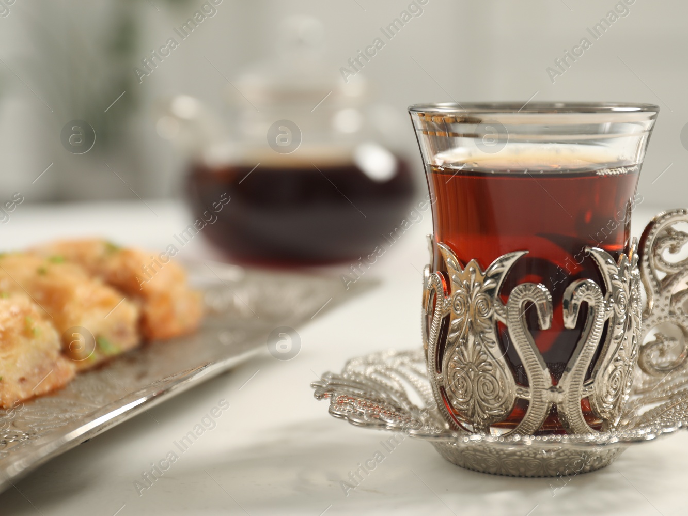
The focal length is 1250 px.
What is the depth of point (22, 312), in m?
0.382
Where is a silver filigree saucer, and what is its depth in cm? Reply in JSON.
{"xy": [527, 455], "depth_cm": 31.6}
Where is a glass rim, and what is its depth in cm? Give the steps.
Location: (532, 106)
Opposite edges: (408, 109), (658, 106)
Size in pixels = √((658 - 408)² + (109 - 106)²) = 250 px
Actual size ≈ 6.5 cm
Distance = focal length × actual size / size in pixels = 1250 × 6.5 / 250 = 32.5 cm
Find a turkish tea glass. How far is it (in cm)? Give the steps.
Location: (525, 253)
Opposite edges: (503, 429), (543, 105)
Size in pixels = √((543 - 503)² + (429 - 105)²) = 326 px
Actual size ≈ 8.5 cm
Distance = focal length × actual size / size in pixels = 1250 × 8.5 / 326 = 32.6 cm
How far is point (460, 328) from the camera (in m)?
0.330
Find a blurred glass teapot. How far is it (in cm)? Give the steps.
Location: (295, 160)
Opposite edges: (176, 96), (402, 218)
Size in pixels = √((402 - 176)² + (218 - 96)²) = 257 px
Actual size ≈ 12.7 cm
Distance = focal length × actual size / size in pixels = 1250 × 12.7 / 257 = 61.8 cm
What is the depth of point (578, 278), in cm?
32.5
